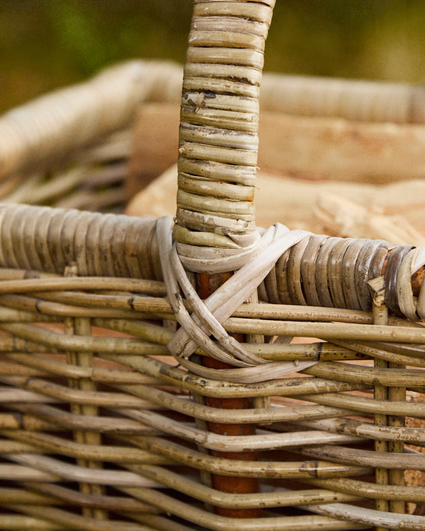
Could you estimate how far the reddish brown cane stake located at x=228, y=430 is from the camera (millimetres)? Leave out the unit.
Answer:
364
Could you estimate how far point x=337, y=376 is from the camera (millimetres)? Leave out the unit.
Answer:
345
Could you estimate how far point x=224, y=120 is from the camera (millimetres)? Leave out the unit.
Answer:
323
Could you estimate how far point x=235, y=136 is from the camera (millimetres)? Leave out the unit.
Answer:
324
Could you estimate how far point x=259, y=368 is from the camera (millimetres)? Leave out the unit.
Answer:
348
